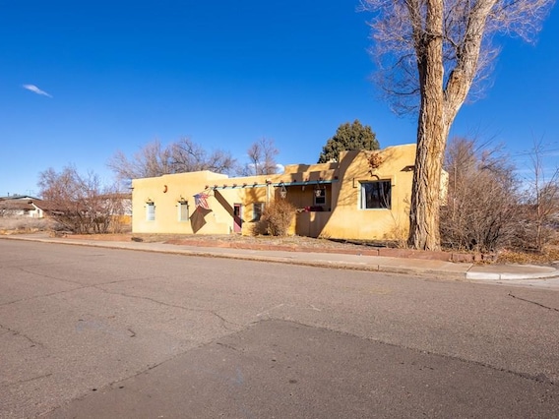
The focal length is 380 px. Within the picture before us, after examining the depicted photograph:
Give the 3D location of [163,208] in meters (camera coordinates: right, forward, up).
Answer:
(-8.55, 28.25, 0.10)

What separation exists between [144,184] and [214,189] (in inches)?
298

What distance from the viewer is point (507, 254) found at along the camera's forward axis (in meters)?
11.7

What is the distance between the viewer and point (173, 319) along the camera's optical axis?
5.60m

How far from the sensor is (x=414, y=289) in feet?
24.5

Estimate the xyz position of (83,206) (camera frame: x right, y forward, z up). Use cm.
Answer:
(-1311, 2568, 23)

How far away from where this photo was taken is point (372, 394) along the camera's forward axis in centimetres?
323

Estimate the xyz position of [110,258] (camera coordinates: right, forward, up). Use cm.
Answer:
(-608, 1383, -176)

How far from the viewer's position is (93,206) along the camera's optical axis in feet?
84.7

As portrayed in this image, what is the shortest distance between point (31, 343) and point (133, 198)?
27.3 m

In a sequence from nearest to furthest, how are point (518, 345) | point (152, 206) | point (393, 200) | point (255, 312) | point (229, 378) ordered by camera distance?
point (229, 378) < point (518, 345) < point (255, 312) < point (393, 200) < point (152, 206)

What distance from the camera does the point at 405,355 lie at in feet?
13.3

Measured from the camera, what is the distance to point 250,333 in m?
4.86

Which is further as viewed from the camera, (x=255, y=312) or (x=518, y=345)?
(x=255, y=312)

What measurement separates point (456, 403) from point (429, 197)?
10004 millimetres

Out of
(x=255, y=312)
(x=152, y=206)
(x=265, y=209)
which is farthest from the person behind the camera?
(x=152, y=206)

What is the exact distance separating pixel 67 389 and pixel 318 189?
743 inches

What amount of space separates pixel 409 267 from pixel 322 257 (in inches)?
128

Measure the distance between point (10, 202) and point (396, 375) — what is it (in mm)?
65039

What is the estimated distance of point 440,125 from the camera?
12.3 metres

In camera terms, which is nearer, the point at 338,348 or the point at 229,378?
the point at 229,378

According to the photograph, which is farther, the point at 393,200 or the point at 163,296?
the point at 393,200

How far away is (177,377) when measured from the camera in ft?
12.1
